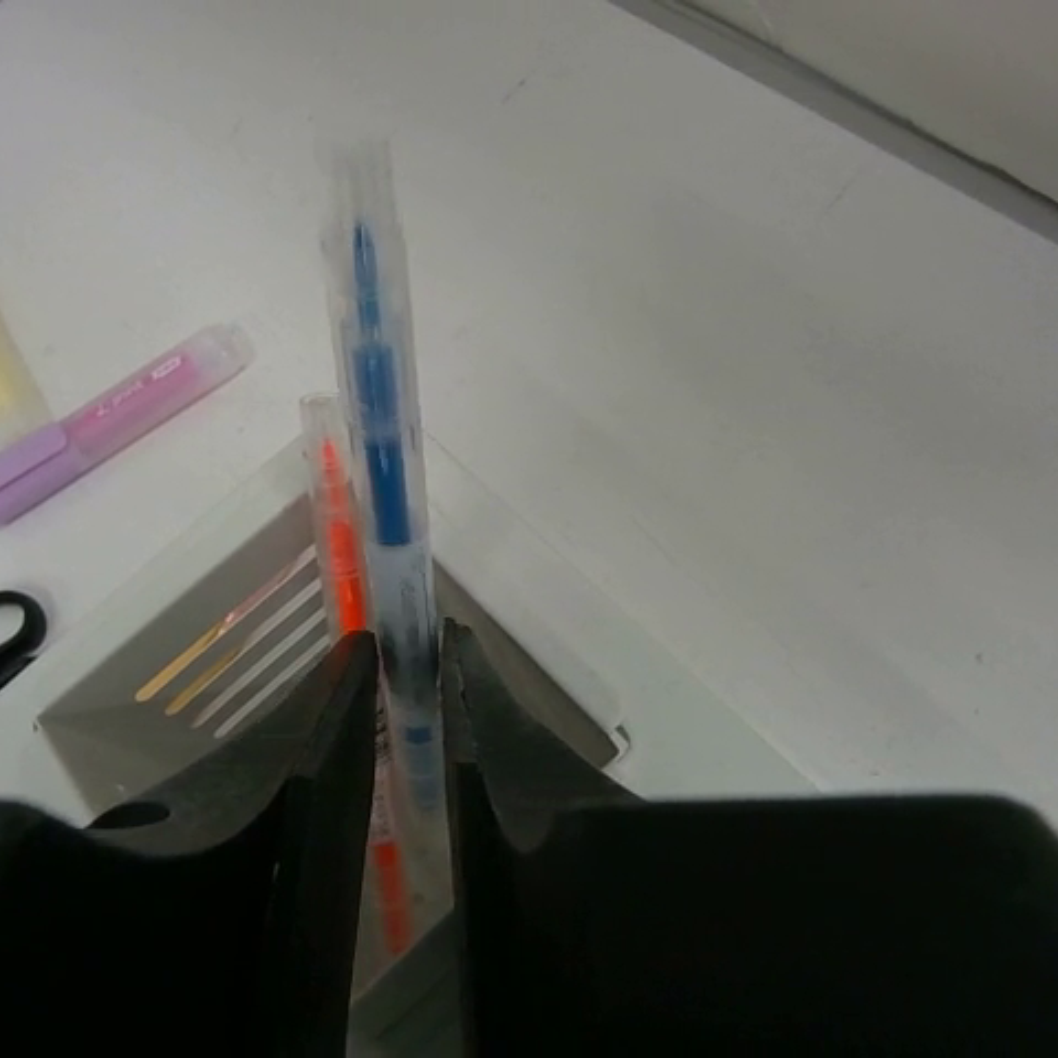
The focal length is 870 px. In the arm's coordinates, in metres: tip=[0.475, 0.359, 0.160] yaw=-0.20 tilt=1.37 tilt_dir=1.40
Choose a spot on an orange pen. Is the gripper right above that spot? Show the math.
Orange pen: pixel (336, 534)
Where the gripper would land: (410, 647)
Offset right in the image ≈ -0.014 m
Offset up in the image ≈ 0.024 m
Image right, in the arm's axes = (cos(yaw), sin(yaw)) = (cos(-0.20), sin(-0.20)) = (0.980, -0.199)
Image up, in the arm's axes = (-sin(yaw), cos(yaw)) = (0.199, 0.980)
Move = offset right × image right + offset up × image up = -0.014 × (0.980, -0.199) + 0.024 × (0.199, 0.980) = (-0.009, 0.026) m
New position = tip + move = (0.475, 0.359) + (-0.009, 0.026) = (0.466, 0.385) m
Distance to move = √((-0.009)² + 0.026²) = 0.028 m
Lined up (within 0.02 m)? 0.028 ≥ 0.02, so no
